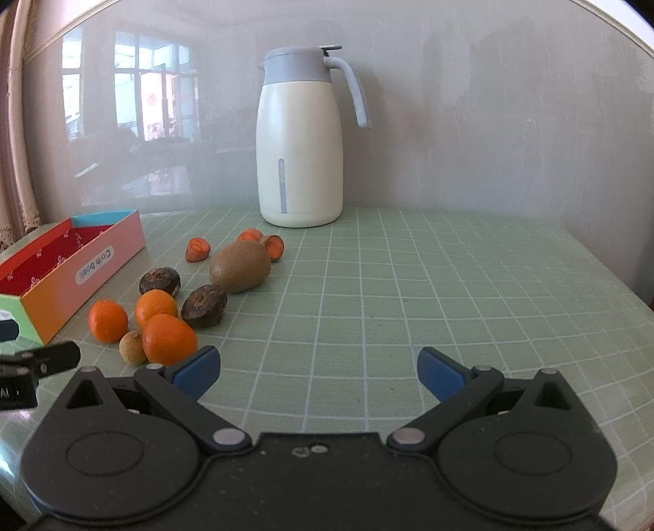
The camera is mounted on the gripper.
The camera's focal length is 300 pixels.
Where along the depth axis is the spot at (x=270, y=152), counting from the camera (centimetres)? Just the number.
38

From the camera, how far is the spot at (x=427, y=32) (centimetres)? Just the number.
36

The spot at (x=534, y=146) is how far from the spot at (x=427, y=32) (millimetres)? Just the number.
281

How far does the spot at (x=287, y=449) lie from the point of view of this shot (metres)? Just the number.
0.05

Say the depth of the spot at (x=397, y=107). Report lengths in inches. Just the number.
17

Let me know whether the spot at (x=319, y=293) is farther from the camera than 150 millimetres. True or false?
true

